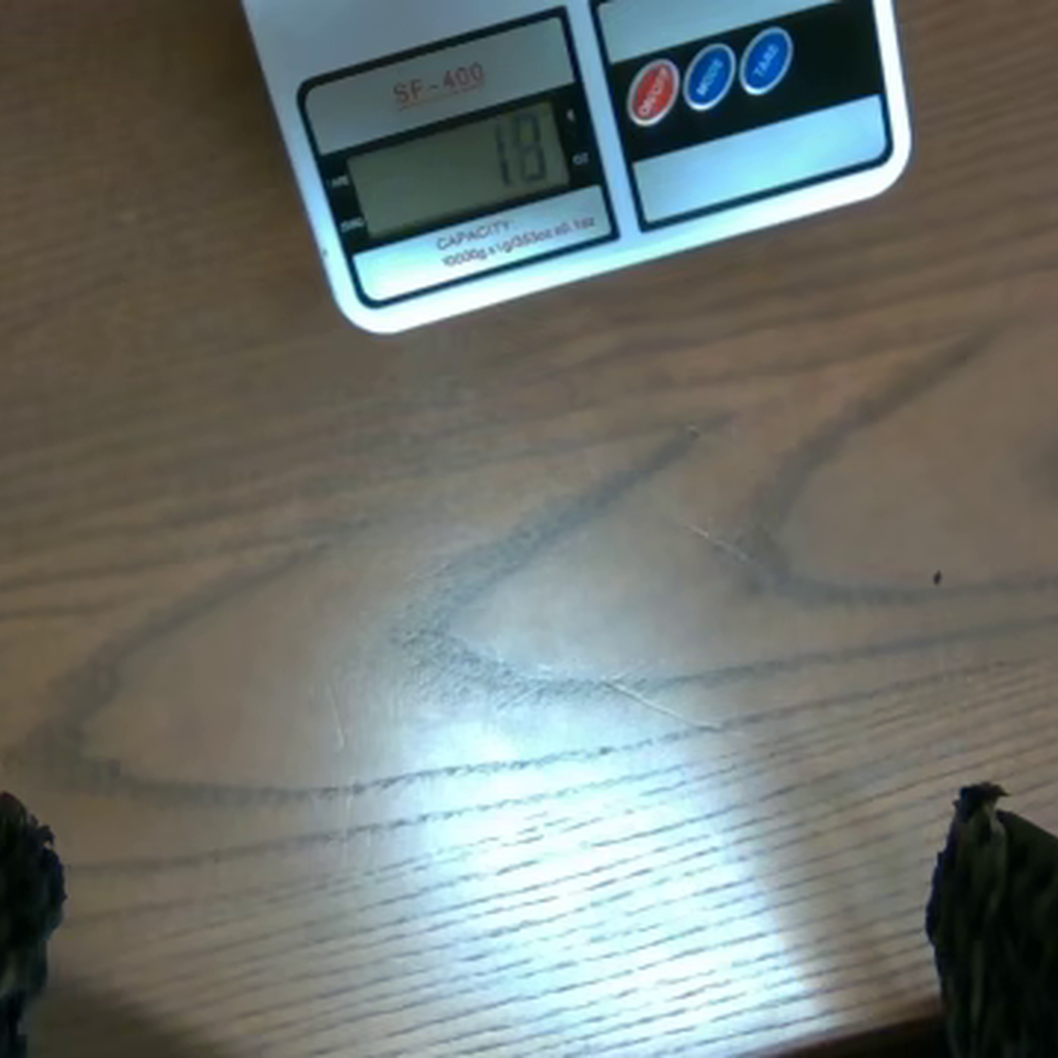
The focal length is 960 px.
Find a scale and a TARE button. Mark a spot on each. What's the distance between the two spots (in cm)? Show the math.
Scale: pixel (539, 142), depth ≈ 23.3 cm
TARE button: pixel (715, 63), depth ≈ 23.1 cm
Difference across the image ≈ 4.7 cm
Depth difference = 23.3 - 23.1 = 0.2 cm
Straight-line distance = √(difference across the image² + depth difference²) = √(4.7² + 0.2²) = 4.7 cm
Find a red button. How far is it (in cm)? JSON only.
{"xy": [656, 83], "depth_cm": 23.2}
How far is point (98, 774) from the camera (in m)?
0.273
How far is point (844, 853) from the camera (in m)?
0.286
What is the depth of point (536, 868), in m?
0.283
